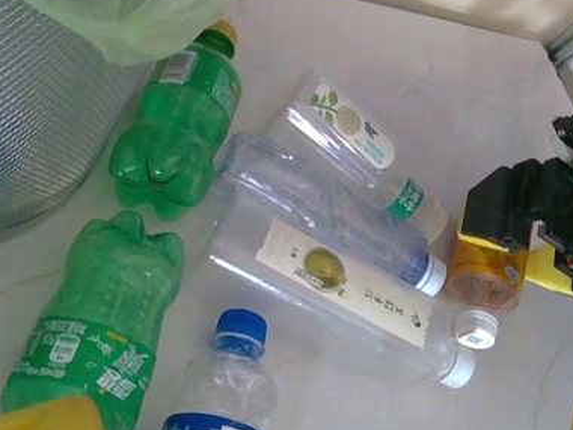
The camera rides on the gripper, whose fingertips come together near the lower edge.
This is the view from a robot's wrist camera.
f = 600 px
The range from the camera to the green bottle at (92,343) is 27.0cm.
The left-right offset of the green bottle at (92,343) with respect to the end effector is 10.9cm to the left.
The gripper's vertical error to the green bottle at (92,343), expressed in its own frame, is 10.1cm down.
